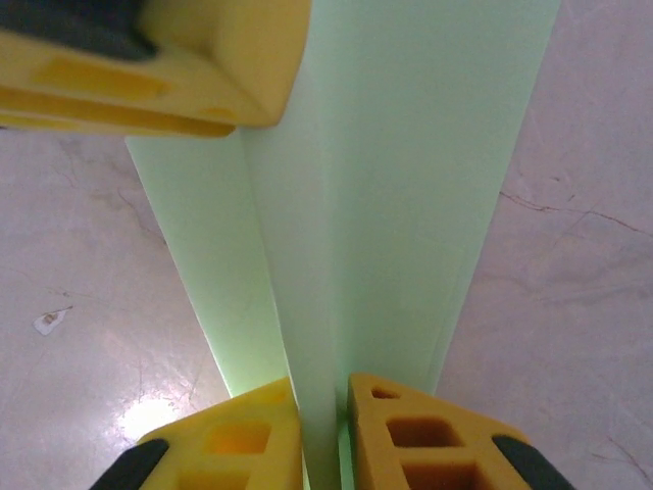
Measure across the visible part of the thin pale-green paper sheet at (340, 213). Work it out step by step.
True size ≈ 9.4 cm
Edge pixels: (129, 145), (477, 257)
Size in pixels = √((477 - 129)² + (257 - 145)²) = 366 px
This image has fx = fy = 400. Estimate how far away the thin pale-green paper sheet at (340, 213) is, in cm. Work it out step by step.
Distance from the camera = focal length · true size / size in pixels = 400 · 9.4 / 366 = 10.3 cm
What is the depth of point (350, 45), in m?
0.101
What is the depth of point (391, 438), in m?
0.066
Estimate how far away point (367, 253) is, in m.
0.095
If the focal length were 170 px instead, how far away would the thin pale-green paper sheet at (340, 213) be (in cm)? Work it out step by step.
Distance from the camera = focal length · true size / size in pixels = 170 · 9.4 / 366 = 4.4 cm
